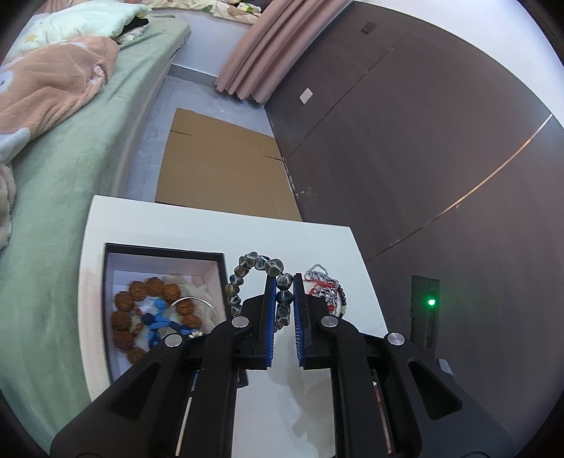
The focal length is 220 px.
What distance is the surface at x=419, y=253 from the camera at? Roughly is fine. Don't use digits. Sixty-one centimetres.
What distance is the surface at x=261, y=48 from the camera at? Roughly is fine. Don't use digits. One hundred six centimetres.
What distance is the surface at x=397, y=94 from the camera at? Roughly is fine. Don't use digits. Sixty-nine centimetres.
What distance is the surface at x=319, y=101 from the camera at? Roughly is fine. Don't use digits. One hundred eight centimetres.
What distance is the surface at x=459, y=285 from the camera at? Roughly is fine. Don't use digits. Forty-eight centimetres.
